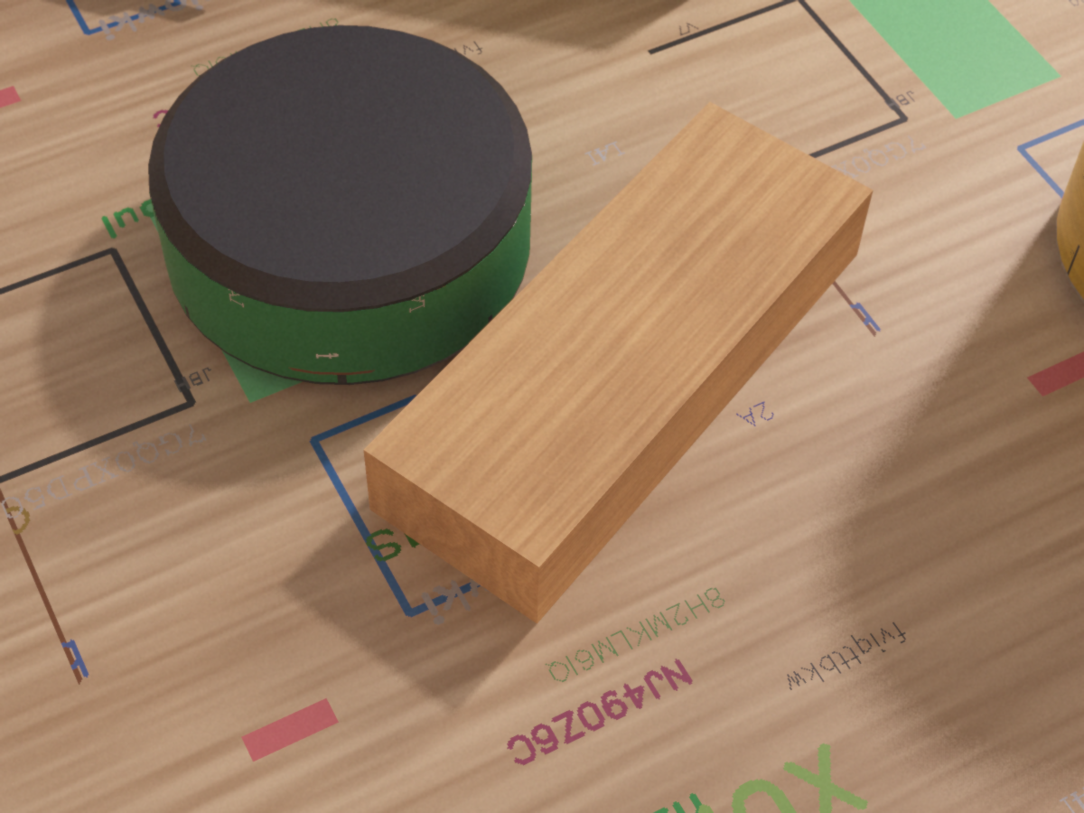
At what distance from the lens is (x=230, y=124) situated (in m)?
0.409

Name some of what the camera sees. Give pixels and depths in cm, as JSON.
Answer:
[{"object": "can", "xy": [343, 203], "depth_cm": 39.6}]

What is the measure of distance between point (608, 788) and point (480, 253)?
11.6cm

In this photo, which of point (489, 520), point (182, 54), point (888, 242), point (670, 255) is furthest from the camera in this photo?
point (182, 54)

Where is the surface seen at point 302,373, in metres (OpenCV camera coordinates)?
(-0.053, -0.007, 0.404)

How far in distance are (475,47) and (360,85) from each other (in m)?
0.065

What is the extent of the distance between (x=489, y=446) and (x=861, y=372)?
0.094 meters

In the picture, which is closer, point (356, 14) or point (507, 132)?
point (507, 132)

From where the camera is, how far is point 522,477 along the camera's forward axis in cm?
37.1

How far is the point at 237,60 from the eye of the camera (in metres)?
0.420

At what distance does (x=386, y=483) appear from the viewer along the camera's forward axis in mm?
378

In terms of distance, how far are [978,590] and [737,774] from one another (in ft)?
0.221

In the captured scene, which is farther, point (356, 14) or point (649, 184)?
point (356, 14)

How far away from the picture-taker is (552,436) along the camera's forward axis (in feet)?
1.235

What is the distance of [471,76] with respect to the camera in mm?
419

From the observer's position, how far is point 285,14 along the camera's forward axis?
48.0 cm

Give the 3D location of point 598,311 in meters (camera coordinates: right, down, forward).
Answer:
(0.012, -0.020, 0.396)

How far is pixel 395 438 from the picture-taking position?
375mm
